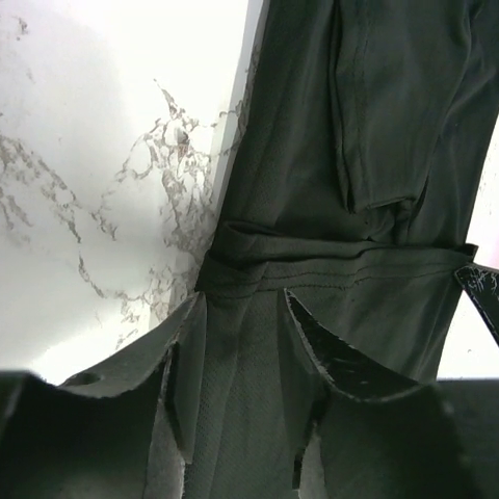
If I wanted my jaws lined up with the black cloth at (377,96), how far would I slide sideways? 0.066 meters to the right, roughly.
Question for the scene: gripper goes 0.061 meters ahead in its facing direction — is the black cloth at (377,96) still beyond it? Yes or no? yes
